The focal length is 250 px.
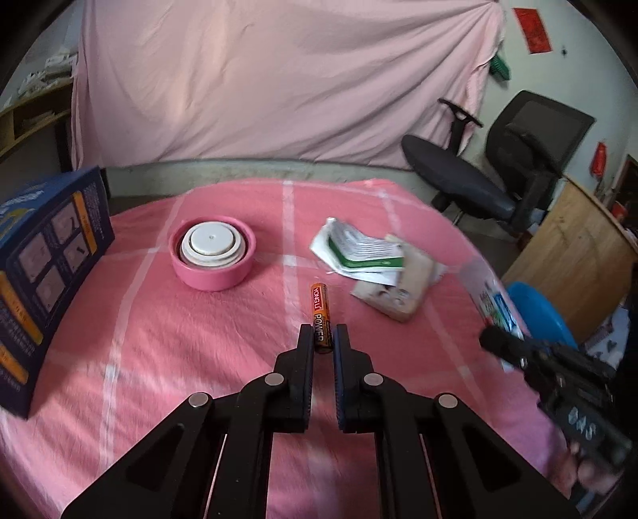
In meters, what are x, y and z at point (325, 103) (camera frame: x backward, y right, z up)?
(-0.838, 0.021, 0.677)

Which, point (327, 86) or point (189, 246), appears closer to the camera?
point (189, 246)

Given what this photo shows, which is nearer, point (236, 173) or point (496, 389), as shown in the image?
point (496, 389)

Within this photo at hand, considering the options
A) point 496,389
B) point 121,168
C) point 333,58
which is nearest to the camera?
point 496,389

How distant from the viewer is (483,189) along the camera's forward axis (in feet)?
1.77

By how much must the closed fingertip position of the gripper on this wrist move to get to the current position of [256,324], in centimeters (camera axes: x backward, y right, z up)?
(-0.3, -3.6, 0.3)

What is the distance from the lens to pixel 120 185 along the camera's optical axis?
921mm

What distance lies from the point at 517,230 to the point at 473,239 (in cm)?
94.5

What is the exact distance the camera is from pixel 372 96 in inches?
32.24

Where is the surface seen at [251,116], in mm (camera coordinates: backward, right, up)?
(-830, -282, 624)

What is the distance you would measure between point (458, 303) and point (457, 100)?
46.03 inches

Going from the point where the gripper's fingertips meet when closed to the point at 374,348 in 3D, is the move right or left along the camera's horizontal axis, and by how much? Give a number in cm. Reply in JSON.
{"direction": "right", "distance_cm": 3.3}

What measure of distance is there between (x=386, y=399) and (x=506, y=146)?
1105 millimetres

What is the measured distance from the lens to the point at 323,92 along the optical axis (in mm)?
800

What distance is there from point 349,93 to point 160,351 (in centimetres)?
106.2

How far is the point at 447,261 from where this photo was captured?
223 millimetres

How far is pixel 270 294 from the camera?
0.15m

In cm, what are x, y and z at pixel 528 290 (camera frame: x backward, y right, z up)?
(-33.0, 38.7, -3.9)

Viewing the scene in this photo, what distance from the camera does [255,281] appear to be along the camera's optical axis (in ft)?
0.52

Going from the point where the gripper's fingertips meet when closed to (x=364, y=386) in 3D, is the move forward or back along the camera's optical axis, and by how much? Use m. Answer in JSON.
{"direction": "back", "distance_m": 0.054}

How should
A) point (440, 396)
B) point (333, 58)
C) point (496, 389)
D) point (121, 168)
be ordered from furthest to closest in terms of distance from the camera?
point (121, 168) → point (333, 58) → point (496, 389) → point (440, 396)

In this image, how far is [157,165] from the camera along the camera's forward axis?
0.91m

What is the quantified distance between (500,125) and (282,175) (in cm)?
103.8

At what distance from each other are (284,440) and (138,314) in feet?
0.36

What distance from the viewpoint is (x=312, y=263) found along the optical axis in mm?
183

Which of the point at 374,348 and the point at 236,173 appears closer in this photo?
the point at 374,348

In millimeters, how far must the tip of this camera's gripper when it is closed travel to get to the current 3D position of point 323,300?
22
